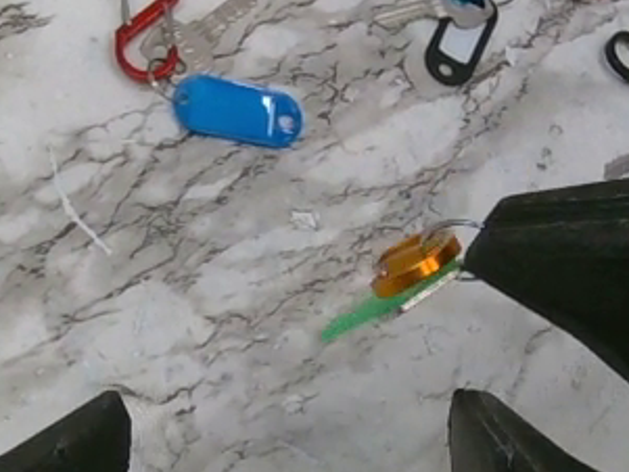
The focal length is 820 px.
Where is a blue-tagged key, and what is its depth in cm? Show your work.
Pixel: (212, 107)
Endpoints: (172, 99), (301, 123)
Span in pixels = √((301 - 172)² + (123 - 99)²) = 131 px
Actual span ≈ 4.9 cm
Distance from the camera = focal length · actual span / span in pixels = 820 · 4.9 / 131 = 30.7 cm
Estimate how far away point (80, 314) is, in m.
0.275
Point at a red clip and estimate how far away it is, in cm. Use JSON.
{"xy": [161, 5], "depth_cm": 29.7}
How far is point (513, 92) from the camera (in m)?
0.346
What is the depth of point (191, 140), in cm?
29.9
